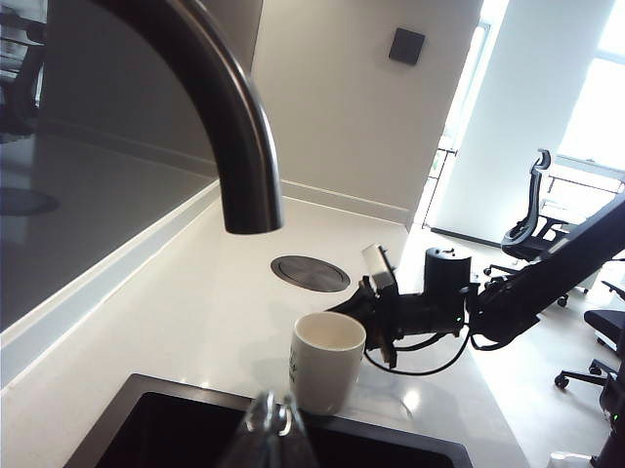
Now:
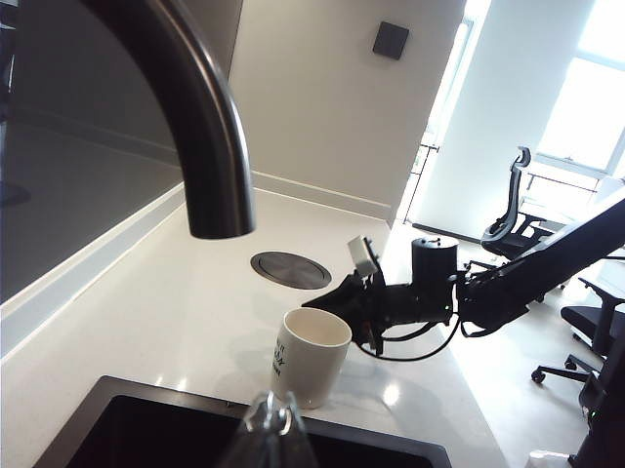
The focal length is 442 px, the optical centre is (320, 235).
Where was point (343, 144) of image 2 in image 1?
[360, 150]
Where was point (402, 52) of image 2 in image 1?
[418, 58]
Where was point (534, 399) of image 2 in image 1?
[557, 404]
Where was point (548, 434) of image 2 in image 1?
[572, 440]
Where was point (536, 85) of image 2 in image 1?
[555, 87]
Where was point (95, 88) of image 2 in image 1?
[123, 99]
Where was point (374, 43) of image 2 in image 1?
[390, 50]
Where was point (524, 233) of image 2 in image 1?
[545, 236]
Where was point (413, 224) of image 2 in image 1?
[432, 229]
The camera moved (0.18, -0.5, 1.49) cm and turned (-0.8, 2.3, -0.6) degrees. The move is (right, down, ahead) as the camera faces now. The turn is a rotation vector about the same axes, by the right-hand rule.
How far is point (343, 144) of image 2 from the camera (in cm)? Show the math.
Match in image 1: (360, 150)
Lens distortion: small
With the camera's turn undone = (360, 150) rotated by (0.8, -2.3, 0.6) degrees = (343, 144)
Disparity in x = 343 - 343 = 0 px, too small to triangulate
Depth by eye ~ 138.1 cm
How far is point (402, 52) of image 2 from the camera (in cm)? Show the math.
Match in image 1: (418, 58)
Lens distortion: small
With the camera's turn undone = (418, 58) rotated by (0.8, -2.3, 0.6) degrees = (402, 53)
Disparity in y = 53 - 52 = 1 px, too small to triangulate
Depth by eye ~ 129.8 cm
